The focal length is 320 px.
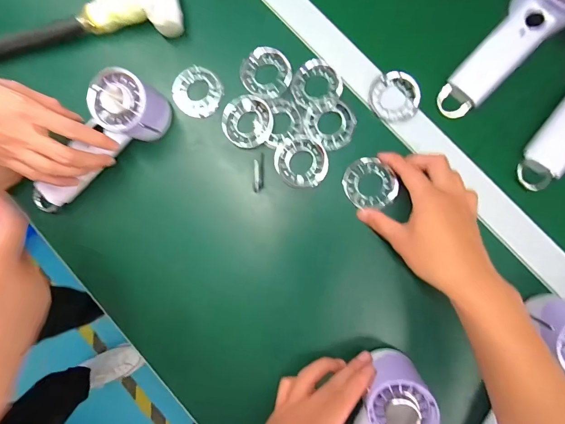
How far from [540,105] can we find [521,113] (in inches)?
0.71

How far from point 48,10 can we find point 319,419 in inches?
27.73

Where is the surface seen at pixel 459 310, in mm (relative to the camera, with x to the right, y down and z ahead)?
(153, 85, 283)

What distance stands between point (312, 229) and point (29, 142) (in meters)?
0.334

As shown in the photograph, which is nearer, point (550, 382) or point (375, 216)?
point (550, 382)

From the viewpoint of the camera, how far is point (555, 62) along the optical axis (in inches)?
15.23

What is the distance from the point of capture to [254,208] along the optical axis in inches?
17.51

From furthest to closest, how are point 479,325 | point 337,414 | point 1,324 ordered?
point 337,414 → point 479,325 → point 1,324

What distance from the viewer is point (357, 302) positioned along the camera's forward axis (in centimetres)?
42.9

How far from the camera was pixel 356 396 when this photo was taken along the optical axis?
31.2 centimetres

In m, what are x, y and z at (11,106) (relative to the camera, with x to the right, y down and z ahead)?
(-0.254, -0.098, 0.283)

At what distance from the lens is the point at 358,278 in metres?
0.425

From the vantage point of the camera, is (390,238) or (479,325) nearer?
(479,325)

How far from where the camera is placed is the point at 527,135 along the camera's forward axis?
374mm

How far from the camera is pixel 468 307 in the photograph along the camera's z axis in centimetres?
27.4

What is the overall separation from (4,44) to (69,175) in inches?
7.63

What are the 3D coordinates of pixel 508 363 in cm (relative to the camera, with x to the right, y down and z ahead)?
(17.4, 11.7, 25.4)

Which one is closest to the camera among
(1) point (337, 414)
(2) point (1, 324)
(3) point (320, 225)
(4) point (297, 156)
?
(2) point (1, 324)

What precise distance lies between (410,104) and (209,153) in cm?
25.4

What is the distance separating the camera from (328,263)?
44.1cm

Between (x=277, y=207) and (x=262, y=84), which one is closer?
(x=262, y=84)

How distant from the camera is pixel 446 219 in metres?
0.301

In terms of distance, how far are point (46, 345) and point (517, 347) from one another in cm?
119.6
